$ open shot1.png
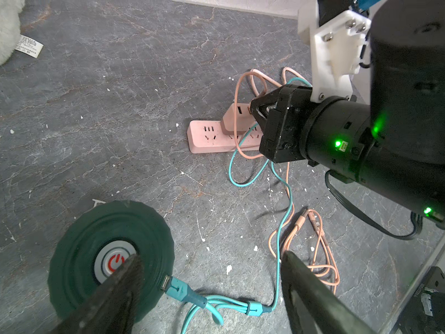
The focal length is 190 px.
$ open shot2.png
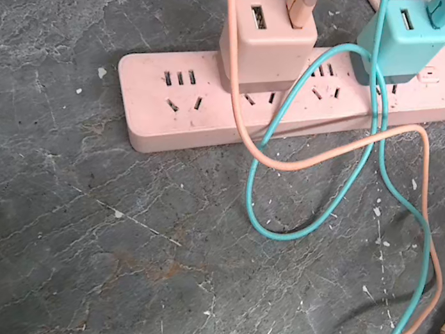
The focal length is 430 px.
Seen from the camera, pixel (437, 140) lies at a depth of twelve inches.
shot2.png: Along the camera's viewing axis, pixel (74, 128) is ten inches out.
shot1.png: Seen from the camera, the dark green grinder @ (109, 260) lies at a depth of five inches.
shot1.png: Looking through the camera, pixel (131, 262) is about three inches away.
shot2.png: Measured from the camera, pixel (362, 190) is eleven inches away.
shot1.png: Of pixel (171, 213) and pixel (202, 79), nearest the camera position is pixel (171, 213).
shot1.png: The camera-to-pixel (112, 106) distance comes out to eleven inches.
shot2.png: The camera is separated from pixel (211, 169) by ten inches.
